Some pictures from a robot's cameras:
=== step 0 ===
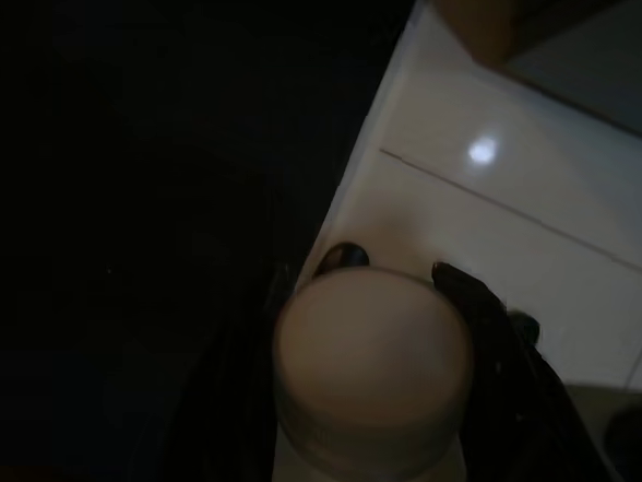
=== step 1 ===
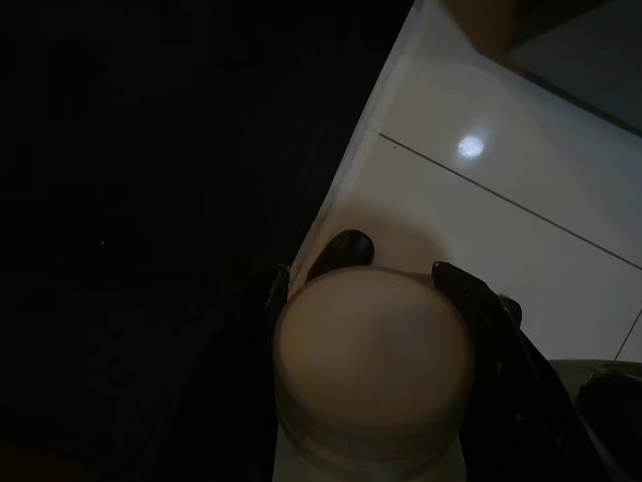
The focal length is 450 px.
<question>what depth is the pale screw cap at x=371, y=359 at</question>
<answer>7.6 centimeters</answer>
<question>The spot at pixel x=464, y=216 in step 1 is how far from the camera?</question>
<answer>68.5 centimeters</answer>
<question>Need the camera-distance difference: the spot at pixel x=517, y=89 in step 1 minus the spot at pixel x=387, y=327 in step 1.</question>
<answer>58.1 centimeters</answer>
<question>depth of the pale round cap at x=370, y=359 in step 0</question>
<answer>7.4 centimeters</answer>
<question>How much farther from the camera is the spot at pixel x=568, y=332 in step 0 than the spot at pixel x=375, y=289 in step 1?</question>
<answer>61.2 centimeters</answer>
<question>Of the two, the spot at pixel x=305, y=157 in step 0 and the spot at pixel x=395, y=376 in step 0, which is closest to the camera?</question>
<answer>the spot at pixel x=395, y=376 in step 0</answer>
